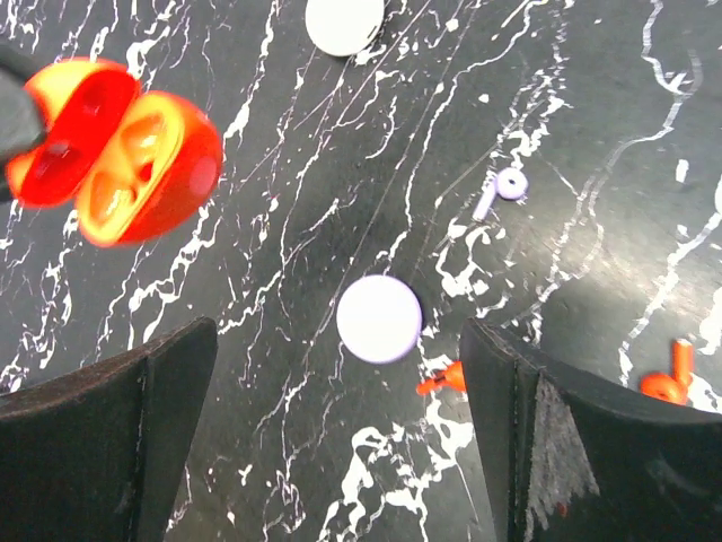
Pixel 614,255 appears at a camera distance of 21.5 cm.
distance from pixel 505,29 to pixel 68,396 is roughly 25.9 cm
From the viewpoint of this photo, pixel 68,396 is 7.7 cm away.
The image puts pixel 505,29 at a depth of 23.9 cm.
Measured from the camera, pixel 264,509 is 29.6 cm away.
